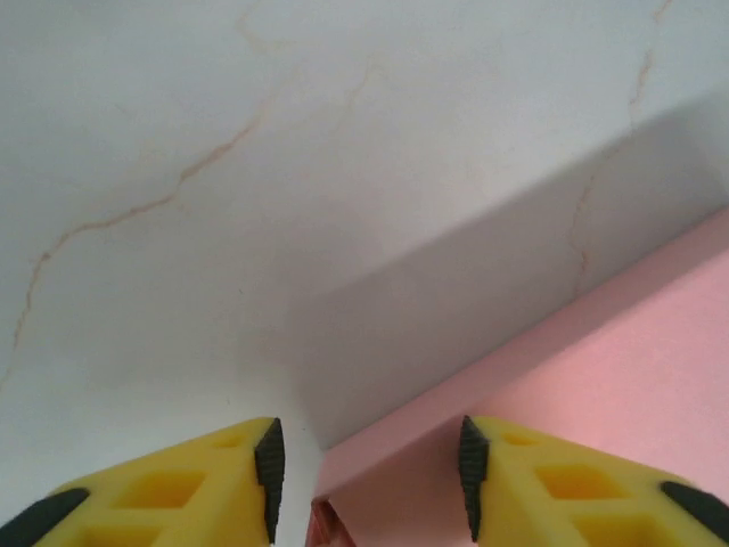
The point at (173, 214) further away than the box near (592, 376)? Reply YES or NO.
YES

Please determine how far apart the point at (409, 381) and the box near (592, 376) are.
5.2 centimetres

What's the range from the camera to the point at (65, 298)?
12.5 centimetres

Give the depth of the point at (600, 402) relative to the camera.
10.0 centimetres

